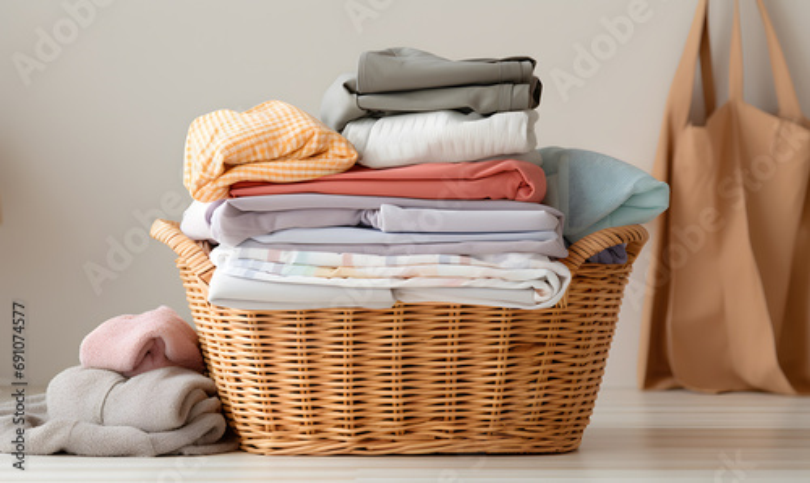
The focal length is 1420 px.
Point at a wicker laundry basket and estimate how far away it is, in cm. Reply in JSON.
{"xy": [410, 367], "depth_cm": 154.2}
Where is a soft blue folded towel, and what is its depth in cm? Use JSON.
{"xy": [600, 192], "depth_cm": 159.5}
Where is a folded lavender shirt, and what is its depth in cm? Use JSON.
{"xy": [366, 213], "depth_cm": 153.4}
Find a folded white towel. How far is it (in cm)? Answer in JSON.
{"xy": [441, 136], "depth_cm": 153.5}
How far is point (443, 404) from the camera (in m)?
1.553
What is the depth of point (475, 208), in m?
1.531
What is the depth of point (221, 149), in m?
1.512
